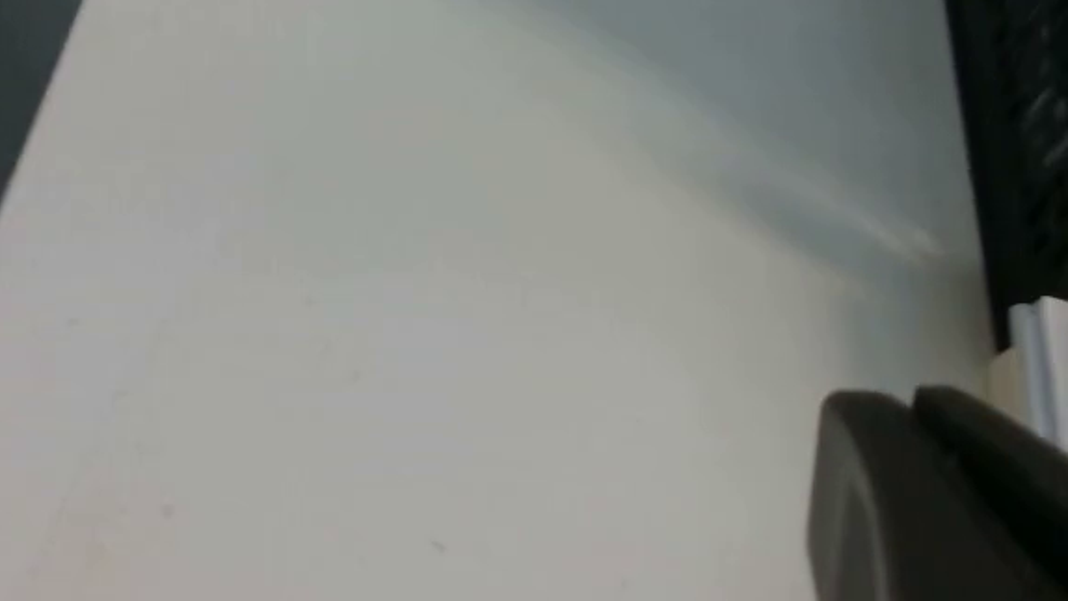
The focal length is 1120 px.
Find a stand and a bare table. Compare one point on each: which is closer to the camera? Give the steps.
Stand: pixel (1013, 58), depth ≈ 48.9 cm
Bare table: pixel (436, 244), depth ≈ 40.9 cm
Compare the depths: 40.9 < 48.9
Answer: bare table
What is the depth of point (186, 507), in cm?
33.7
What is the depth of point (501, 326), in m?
0.40
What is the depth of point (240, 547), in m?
0.33
